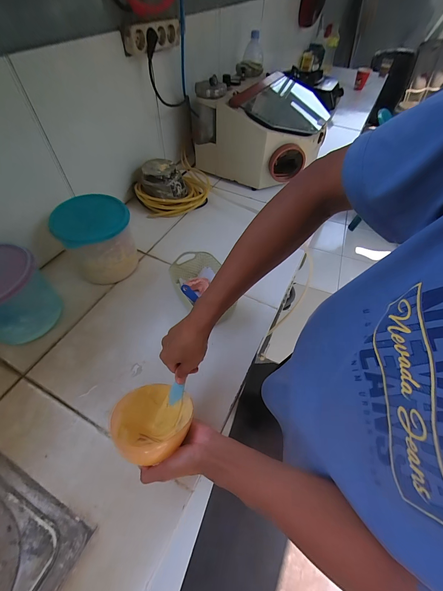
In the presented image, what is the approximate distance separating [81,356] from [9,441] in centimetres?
17.3

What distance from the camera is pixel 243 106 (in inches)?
30.01

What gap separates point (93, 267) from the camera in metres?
0.595

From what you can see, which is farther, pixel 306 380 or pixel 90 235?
pixel 90 235

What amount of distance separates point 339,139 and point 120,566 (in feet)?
5.841

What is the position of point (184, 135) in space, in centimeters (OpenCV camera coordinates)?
(-13.3, -57.7, 92.1)

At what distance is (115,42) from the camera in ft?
1.969

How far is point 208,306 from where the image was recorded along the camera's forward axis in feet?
1.144

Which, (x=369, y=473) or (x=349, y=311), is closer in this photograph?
(x=369, y=473)

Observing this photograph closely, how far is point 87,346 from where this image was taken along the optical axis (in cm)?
55.4

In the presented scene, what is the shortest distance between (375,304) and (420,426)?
12.6 cm

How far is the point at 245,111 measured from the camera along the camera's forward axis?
0.756 m

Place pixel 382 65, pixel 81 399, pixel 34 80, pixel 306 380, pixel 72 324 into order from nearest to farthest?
pixel 306 380, pixel 81 399, pixel 72 324, pixel 34 80, pixel 382 65

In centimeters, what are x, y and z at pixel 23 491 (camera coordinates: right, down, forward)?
(-31.5, 31.1, 40.5)

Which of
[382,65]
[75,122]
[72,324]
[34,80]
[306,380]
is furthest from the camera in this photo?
[382,65]

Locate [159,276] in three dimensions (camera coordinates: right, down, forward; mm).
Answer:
(-160, -49, 662)

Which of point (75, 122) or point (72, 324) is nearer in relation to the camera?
point (72, 324)

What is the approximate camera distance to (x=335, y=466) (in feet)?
0.968

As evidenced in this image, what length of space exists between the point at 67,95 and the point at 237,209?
0.570 metres

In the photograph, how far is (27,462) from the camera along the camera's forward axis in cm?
42.9

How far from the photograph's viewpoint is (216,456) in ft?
1.157

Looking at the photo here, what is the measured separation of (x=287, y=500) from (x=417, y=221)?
0.340 m

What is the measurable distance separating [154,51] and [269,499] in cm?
101.6
